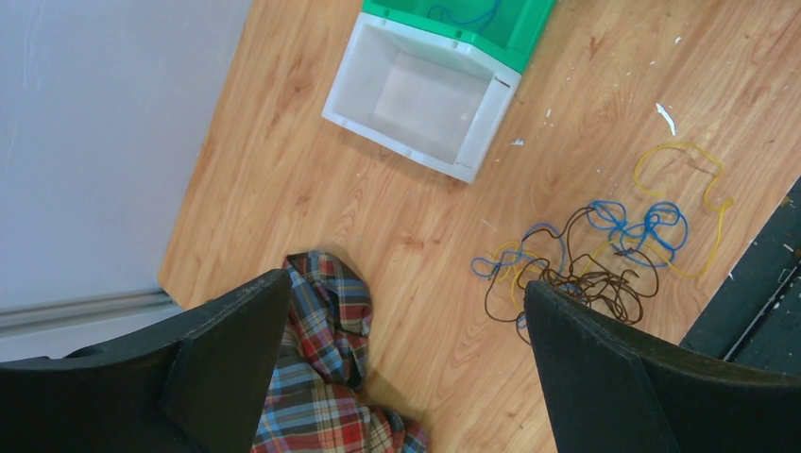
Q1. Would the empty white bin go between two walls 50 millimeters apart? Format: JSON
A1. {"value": false}

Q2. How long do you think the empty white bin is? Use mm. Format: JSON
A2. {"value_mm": 185}

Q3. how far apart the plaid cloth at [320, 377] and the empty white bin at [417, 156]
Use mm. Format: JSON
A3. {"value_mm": 271}

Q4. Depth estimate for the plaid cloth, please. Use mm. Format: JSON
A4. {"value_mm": 464}

